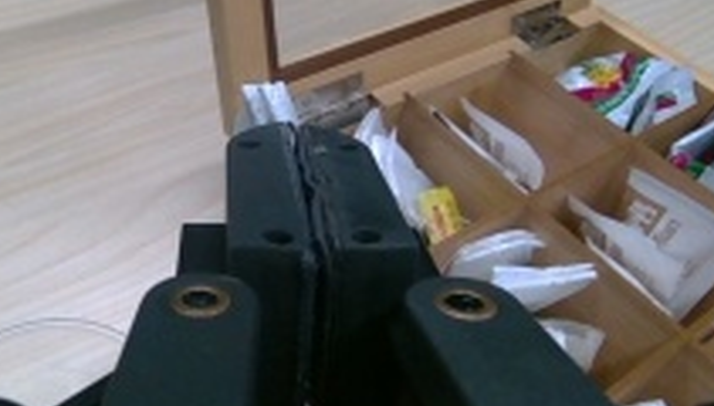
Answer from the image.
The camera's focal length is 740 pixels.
Q1. How much farther than the spot at pixel [370, 323] is the spot at pixel [313, 109] from the camera?
A1. 0.226 m

Q2. What depth would a depth sensor at the camera report for the spot at pixel [631, 336]?
A2. 0.283 m

Q3. Let me check the distance from the spot at pixel [350, 86] to the spot at pixel [502, 194].
A3. 0.077 m

Q4. The spot at pixel [502, 194]: less than 0.5 m from camera?
A4. yes

Q5. In the actual world, the spot at pixel [313, 109] is how far from the spot at pixel [499, 181]?
A5. 0.080 m

Q6. Can you tell me which is farther away, the spot at pixel [708, 99] or the spot at pixel [499, 181]?
A6. the spot at pixel [708, 99]

